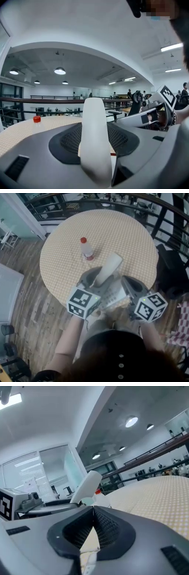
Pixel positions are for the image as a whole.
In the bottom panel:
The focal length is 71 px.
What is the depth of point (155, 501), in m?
0.328
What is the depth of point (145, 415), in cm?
304.4
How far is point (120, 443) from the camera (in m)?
5.450
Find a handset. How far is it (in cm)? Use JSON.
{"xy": [87, 485], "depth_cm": 13.7}
